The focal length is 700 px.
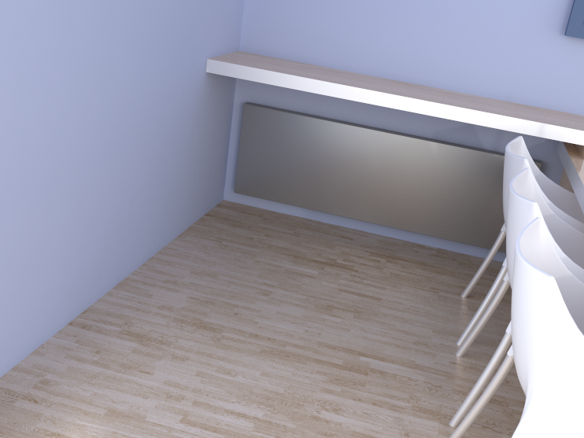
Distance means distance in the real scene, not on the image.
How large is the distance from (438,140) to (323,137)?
597 millimetres

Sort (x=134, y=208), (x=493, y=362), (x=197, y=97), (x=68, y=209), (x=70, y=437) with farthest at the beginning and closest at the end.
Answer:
(x=197, y=97)
(x=134, y=208)
(x=68, y=209)
(x=493, y=362)
(x=70, y=437)

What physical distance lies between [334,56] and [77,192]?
5.62ft

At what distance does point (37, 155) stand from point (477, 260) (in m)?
2.38

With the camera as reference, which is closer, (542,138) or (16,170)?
(16,170)

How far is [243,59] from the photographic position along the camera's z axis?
11.4ft

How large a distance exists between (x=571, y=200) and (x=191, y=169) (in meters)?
1.76

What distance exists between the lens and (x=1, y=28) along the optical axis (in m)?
1.87

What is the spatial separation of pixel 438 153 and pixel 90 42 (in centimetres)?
190

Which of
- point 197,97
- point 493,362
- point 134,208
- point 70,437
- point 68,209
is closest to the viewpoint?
point 70,437

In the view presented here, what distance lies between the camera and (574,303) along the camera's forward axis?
193cm

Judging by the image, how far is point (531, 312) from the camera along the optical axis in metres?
1.57

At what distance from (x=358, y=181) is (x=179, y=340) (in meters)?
1.54

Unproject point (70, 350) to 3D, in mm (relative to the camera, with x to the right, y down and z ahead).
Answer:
(-754, 448, 2387)

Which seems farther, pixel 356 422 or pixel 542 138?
pixel 542 138

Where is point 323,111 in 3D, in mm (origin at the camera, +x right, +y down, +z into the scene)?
(166, -572, 3730)

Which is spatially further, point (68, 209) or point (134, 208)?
point (134, 208)

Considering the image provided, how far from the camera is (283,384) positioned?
2.36 m

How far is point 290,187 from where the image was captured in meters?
3.82

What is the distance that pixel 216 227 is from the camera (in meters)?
3.62

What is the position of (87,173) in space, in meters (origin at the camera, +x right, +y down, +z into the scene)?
(-0.71, -0.16, 2.46)

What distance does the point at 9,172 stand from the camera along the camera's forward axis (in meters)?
2.02

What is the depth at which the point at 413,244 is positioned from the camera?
379 centimetres
